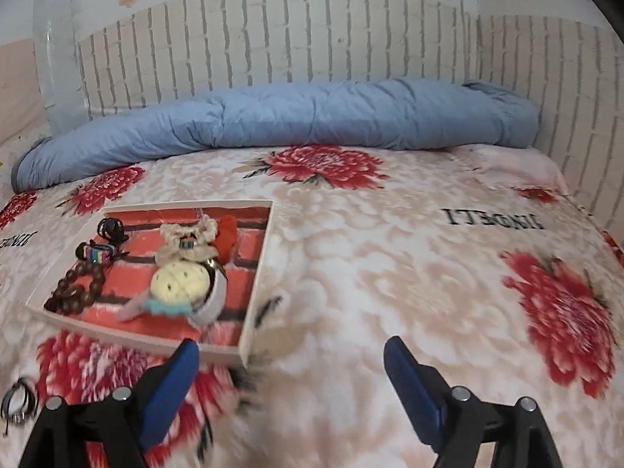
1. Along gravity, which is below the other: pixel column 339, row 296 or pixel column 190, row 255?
It's pixel column 339, row 296.
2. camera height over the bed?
It's 21.5cm up.
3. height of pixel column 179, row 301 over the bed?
It's 4.3cm up.
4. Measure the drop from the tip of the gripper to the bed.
I'd estimate 10.1cm.
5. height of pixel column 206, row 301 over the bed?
Its height is 2.7cm.
